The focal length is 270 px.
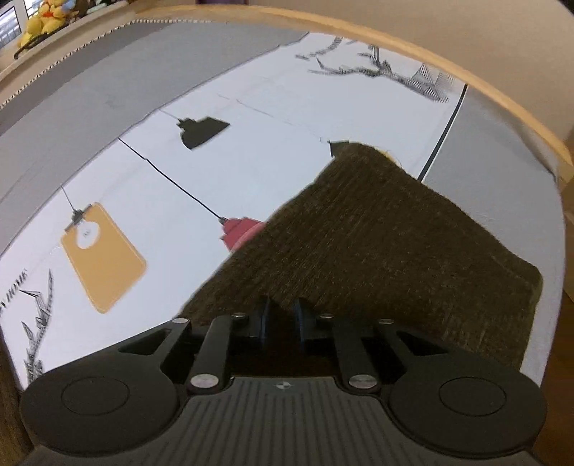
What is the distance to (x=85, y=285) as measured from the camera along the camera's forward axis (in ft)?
0.596

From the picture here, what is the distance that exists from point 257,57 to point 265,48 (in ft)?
0.169

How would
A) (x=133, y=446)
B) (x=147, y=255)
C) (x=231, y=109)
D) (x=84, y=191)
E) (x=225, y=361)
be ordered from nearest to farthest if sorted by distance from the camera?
(x=133, y=446) → (x=225, y=361) → (x=147, y=255) → (x=84, y=191) → (x=231, y=109)

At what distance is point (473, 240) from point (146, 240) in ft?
0.809

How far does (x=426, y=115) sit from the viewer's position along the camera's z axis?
304mm

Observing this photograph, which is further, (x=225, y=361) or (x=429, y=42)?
(x=429, y=42)

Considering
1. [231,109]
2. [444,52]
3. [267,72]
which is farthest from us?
[444,52]

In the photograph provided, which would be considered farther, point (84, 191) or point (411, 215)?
point (84, 191)

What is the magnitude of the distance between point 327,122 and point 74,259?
0.302 metres

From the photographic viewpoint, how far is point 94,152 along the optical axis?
0.879ft

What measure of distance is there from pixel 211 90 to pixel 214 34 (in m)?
0.330

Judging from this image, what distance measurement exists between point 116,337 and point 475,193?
1.182ft

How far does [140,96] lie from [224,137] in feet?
0.694

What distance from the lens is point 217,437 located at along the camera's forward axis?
0.040 metres

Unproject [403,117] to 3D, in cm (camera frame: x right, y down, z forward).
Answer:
(14.9, -16.2, 29.9)

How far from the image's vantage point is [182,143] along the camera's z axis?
26.7 centimetres

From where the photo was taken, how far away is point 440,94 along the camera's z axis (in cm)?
33.4

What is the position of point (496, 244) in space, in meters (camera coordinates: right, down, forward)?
(0.141, 0.001, 0.142)

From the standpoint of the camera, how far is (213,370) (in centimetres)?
6.1

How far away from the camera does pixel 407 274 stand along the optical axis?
0.450ft

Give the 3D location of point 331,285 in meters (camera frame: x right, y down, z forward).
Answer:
(0.022, 0.022, 0.136)

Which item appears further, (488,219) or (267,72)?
(267,72)

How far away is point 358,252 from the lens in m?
0.145
